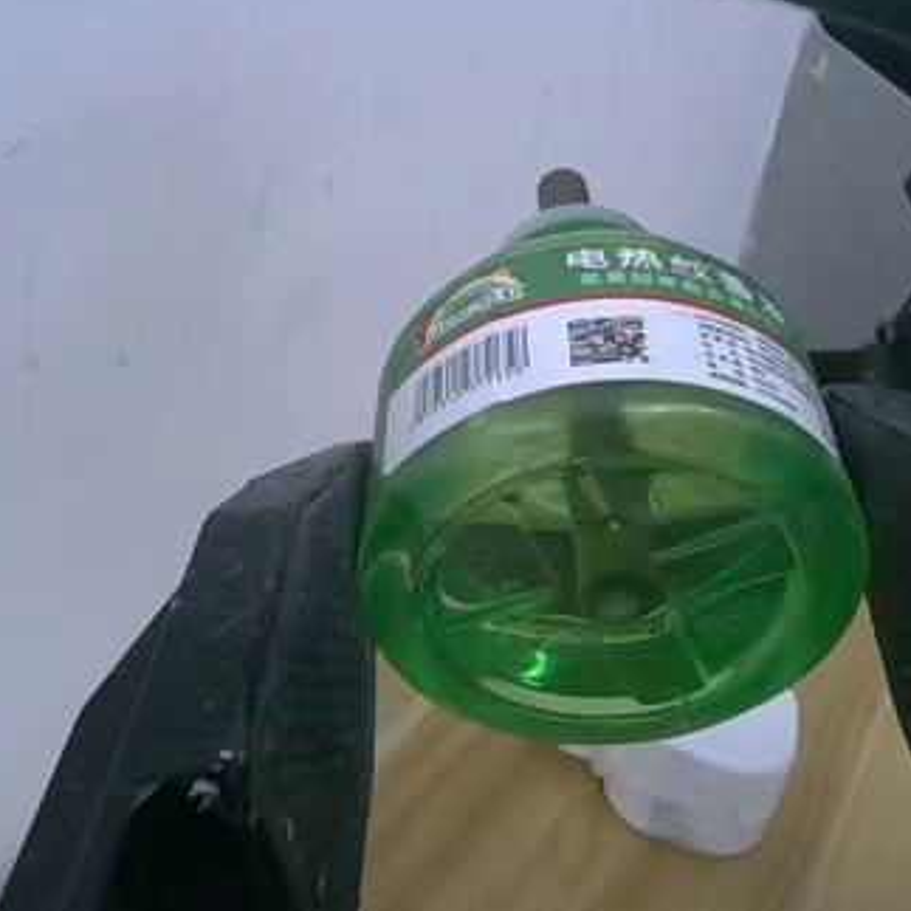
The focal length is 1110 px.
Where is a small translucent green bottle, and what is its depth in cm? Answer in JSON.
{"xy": [616, 528], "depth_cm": 9.1}
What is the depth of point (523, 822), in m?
0.340
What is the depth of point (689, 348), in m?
0.087
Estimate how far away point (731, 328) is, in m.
0.092
